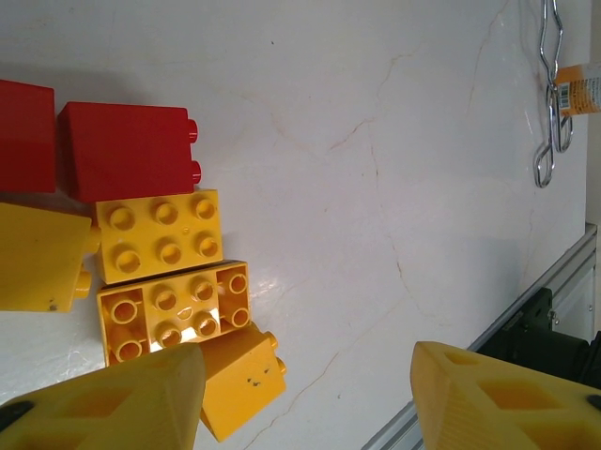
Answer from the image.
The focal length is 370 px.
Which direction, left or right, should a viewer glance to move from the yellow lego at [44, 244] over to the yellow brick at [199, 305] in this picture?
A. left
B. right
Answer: B
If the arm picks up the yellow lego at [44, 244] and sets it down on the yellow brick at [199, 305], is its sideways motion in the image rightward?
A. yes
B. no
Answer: A
